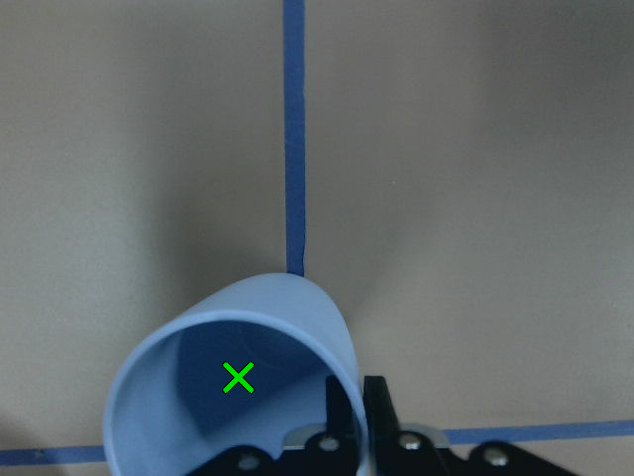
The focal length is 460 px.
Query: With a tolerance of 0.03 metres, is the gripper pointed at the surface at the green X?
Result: No
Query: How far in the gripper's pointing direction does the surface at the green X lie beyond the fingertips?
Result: Approx. 0.055 metres
